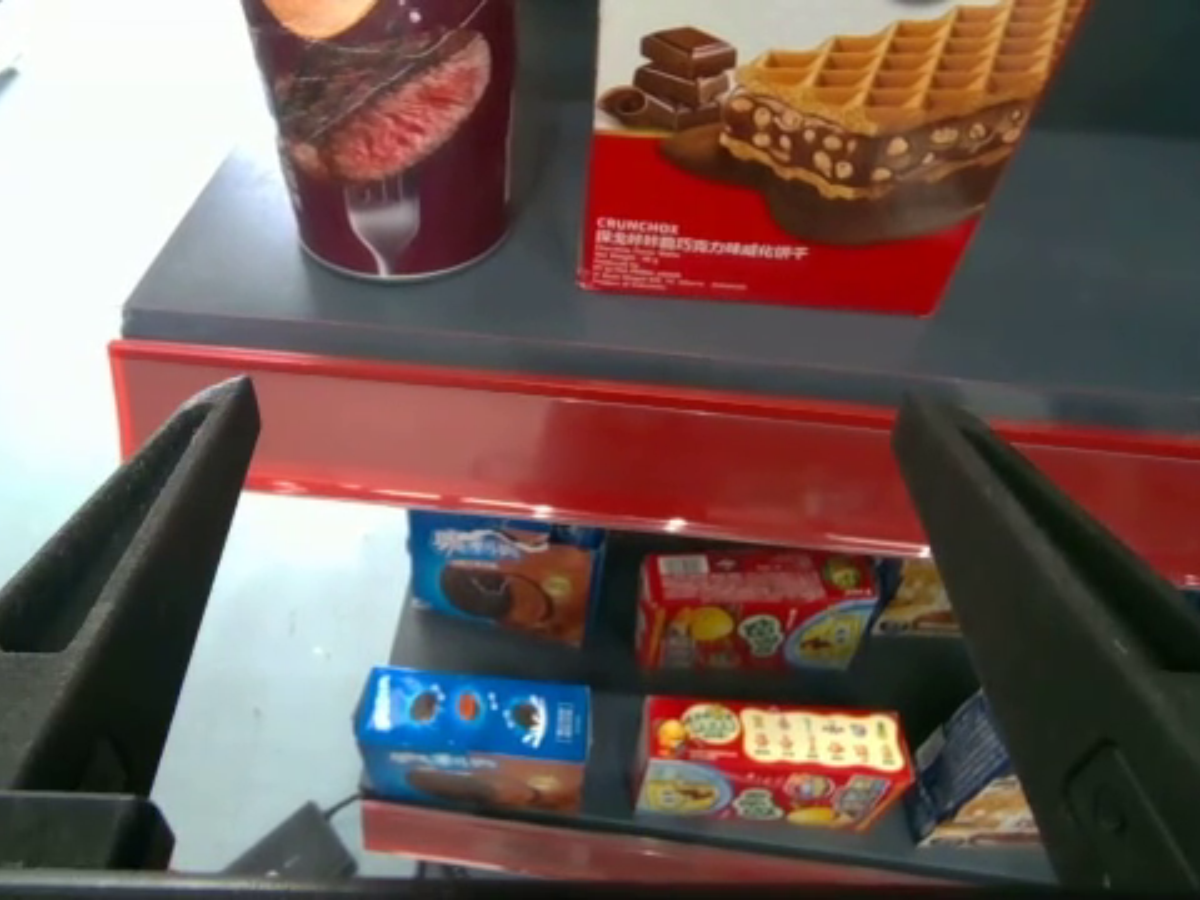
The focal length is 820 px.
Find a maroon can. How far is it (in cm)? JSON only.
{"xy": [391, 71], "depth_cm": 19.3}
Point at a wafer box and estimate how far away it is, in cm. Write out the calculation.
Location: (813, 121)
Edges: (593, 127), (1010, 158)
Size in pixels = sqrt((1010 - 593)^2 + (158 - 127)^2) = 418 px
Physical size ≈ 9.6 cm
Depth = focal length * physical size / size in pixels = 820 * 9.6 / 418 = 18.8 cm
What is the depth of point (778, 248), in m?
0.21
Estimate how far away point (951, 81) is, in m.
0.17
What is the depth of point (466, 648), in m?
0.59
